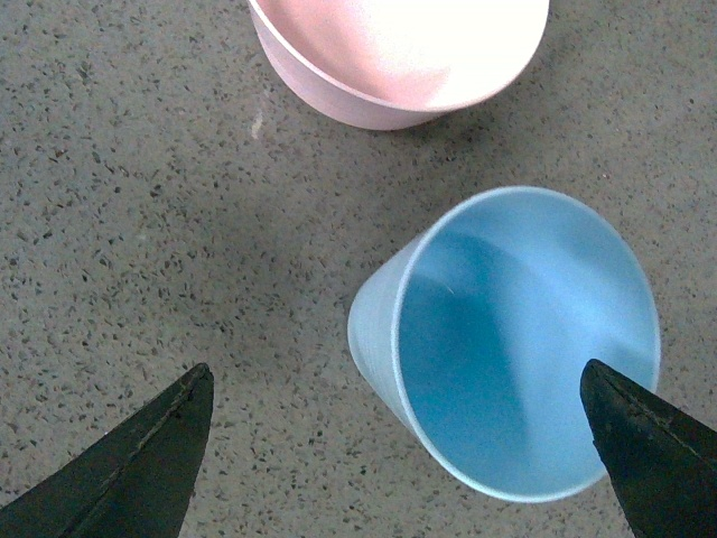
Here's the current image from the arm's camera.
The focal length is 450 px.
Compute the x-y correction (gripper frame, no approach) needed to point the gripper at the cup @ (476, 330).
right by 0.041 meters, down by 0.043 meters
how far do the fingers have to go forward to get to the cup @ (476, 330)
0.073 meters
